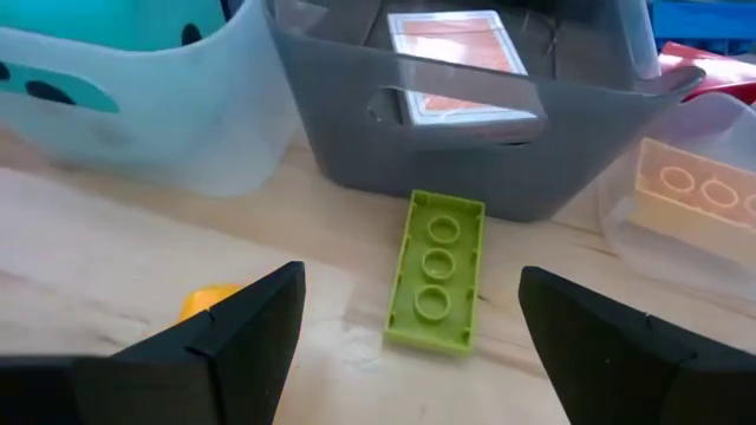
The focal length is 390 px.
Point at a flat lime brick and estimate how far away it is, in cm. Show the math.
Position in the image: (437, 270)
Edges: (397, 265), (479, 279)
Size in pixels = sqrt((479 - 397)**2 + (279 - 265)**2) = 83 px
Physical size ~ 3.2 cm
Distance from the camera = focal length * physical size / size in pixels = 390 * 3.2 / 83 = 15.0 cm
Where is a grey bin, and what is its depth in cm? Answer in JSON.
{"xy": [474, 130], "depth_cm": 13.6}
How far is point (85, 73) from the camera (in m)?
0.120
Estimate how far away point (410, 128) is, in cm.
14.2
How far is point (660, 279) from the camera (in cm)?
16.6
